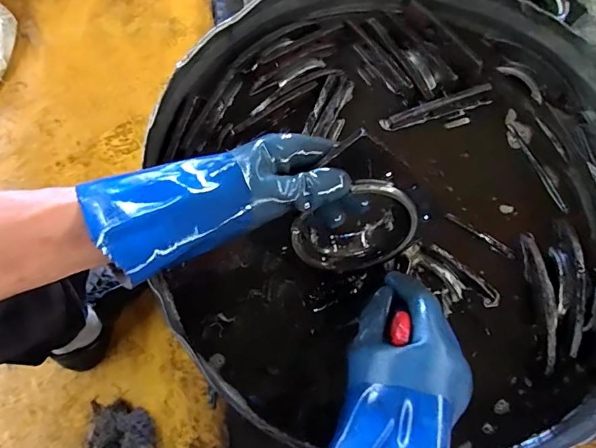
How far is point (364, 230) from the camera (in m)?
0.41
